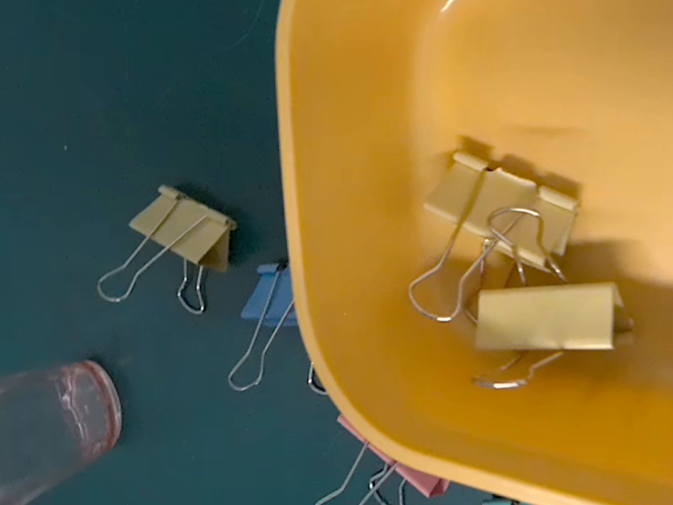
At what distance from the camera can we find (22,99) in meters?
0.442

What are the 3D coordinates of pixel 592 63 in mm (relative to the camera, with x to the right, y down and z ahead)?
(87, -60, 191)

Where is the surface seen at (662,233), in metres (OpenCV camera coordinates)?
(0.108, -0.006, 0.185)

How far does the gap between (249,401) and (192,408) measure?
0.155ft

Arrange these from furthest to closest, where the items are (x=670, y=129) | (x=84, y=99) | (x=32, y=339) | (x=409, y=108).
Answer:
(x=32, y=339), (x=84, y=99), (x=409, y=108), (x=670, y=129)

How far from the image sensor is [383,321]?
8.47 inches

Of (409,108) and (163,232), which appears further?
(163,232)

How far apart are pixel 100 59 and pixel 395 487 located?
27.4cm

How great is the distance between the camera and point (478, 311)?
0.716ft

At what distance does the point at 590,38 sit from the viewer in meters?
0.190

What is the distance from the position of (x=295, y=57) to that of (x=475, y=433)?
0.121 metres

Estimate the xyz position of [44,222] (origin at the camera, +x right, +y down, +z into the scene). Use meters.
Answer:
(-0.181, -0.020, 0.446)

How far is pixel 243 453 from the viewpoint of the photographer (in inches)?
13.79

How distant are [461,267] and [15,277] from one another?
36.4 centimetres

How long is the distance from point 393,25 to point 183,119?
6.42 inches

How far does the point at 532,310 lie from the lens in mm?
199

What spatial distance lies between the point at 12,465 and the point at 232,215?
6.95 inches

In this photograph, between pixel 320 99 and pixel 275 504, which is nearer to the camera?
pixel 320 99

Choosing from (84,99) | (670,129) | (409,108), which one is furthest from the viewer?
(84,99)

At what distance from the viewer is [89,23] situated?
382mm

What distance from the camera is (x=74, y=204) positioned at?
419 mm

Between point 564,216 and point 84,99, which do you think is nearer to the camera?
point 564,216

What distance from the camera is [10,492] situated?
0.380 metres
